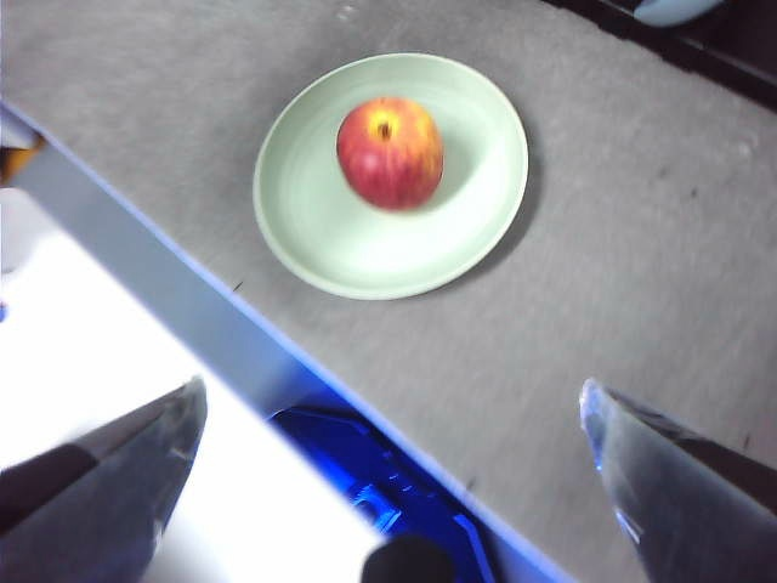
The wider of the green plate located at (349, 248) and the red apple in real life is the green plate.
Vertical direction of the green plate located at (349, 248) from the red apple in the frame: down
